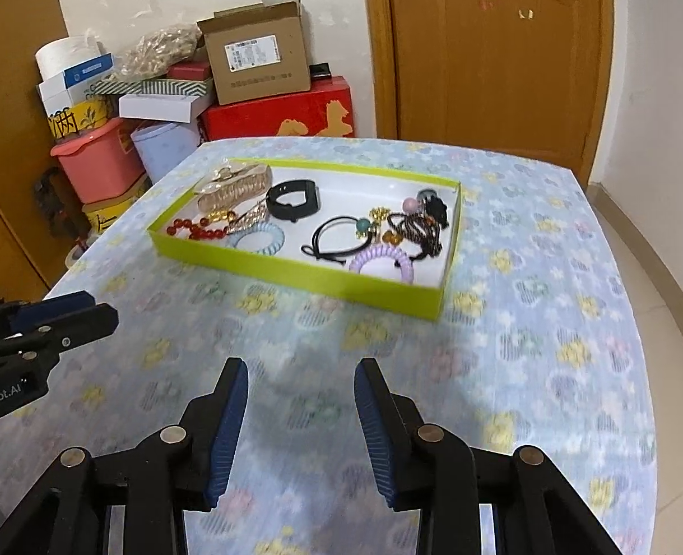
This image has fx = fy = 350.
Range to point (x=266, y=152)?
A. 2.2 in
B. 4.4 in
C. 9.0 in
D. 18.5 in
D
I need to know if point (x=245, y=510) is closer than 10 in to the camera.
A. No
B. Yes
B
the depth at point (x=409, y=310)?
A. 3.4 in
B. 5.7 in
C. 9.6 in
C
Less than 3.3 in from the camera: is that where point (x=203, y=517) is?
A. No
B. Yes
A
